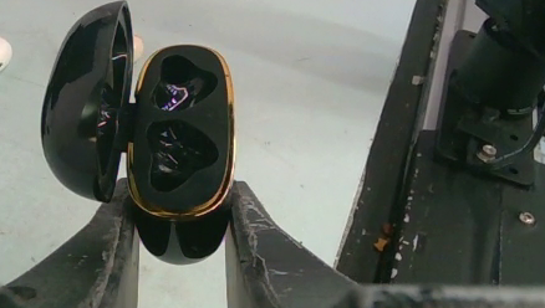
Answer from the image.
the spot at pixel (258, 155) distance from viewpoint (cm): 39.0
farther object (the spot at pixel (70, 54) | the spot at pixel (337, 93)): spot at pixel (337, 93)
the spot at pixel (507, 227) depth (from camera) (cm): 38.1
deeper object, the spot at pixel (4, 235) vs the spot at pixel (398, 97): spot at pixel (398, 97)
the spot at pixel (32, 164) depth value (cm): 34.3
